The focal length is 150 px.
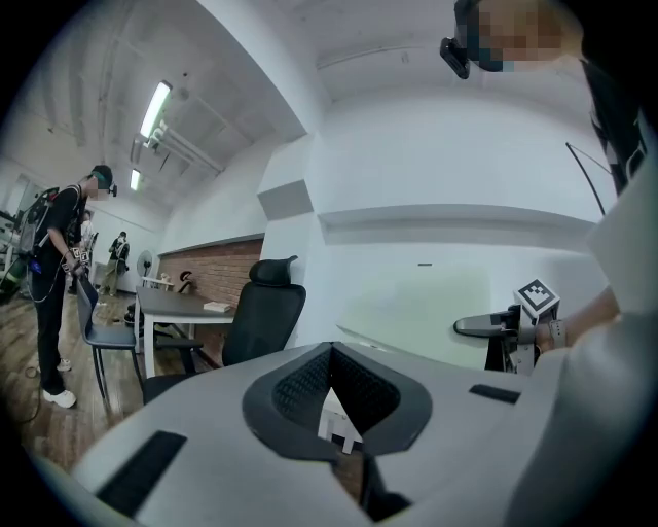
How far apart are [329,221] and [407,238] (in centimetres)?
50.9

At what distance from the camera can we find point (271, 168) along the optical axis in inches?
40.04

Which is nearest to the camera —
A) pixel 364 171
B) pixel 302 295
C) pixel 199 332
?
pixel 302 295

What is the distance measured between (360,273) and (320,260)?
0.865 ft

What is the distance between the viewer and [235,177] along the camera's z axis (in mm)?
1721

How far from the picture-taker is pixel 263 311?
715 millimetres

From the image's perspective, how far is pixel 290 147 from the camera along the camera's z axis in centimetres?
100.4

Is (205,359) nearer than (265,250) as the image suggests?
No

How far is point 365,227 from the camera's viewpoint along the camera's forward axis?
3.157 ft

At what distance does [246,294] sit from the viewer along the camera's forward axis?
2.759 feet

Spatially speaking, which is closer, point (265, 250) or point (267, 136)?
point (265, 250)

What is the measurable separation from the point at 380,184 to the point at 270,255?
32.22 inches

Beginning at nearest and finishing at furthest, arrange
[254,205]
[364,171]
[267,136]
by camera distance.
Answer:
[364,171]
[254,205]
[267,136]

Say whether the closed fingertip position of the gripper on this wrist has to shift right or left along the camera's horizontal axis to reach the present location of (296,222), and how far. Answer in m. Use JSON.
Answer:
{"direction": "left", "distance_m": 0.220}

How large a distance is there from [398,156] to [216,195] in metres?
2.340

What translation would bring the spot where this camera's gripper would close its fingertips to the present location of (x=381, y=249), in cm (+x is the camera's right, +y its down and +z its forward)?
(30.3, -13.7, 78.1)

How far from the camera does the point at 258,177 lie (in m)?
1.461

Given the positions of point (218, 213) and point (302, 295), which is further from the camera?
point (218, 213)

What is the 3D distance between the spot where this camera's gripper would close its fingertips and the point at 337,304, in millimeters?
841

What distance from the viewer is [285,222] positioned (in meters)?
1.016

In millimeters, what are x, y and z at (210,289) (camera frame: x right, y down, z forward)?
(-1418, 311, 1574)

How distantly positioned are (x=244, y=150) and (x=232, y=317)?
7.967ft

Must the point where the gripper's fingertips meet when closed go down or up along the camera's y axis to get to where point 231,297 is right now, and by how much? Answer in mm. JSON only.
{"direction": "down", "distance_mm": 285}

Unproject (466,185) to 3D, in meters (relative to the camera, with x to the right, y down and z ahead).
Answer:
(0.732, -0.417, 0.619)

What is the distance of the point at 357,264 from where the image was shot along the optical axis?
934 mm

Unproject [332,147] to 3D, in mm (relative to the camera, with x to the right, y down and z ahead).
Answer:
(25, -912, 1054)

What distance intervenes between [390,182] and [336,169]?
1.297ft
